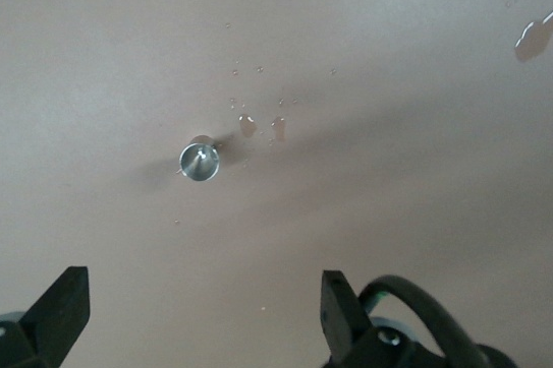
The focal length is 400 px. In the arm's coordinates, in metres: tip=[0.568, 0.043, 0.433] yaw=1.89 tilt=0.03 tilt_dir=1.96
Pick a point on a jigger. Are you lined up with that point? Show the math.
Jigger: at (199, 161)
Going straight down, the gripper lands at: (213, 167)
Error right in the picture ~ -0.018 m
Error up in the picture ~ 0.008 m
Picture right, in the arm's axes = (cos(yaw), sin(yaw)) = (cos(1.89), sin(1.89)) = (-0.314, 0.949)
Picture up, in the arm's axes = (-sin(yaw), cos(yaw)) = (-0.949, -0.314)
Move = error right * picture right + error up * picture up = -0.018 * (-0.314, 0.949) + 0.008 * (-0.949, -0.314) = (-0.002, -0.020) m
Goal = tip + move = (0.568, 0.043) + (-0.002, -0.020) = (0.566, 0.023) m
Length of the move = sqrt((-0.002)**2 + (-0.020)**2) = 0.02010 m
Lined up (within 0.02 m)? 0.02010 >= 0.02, so no
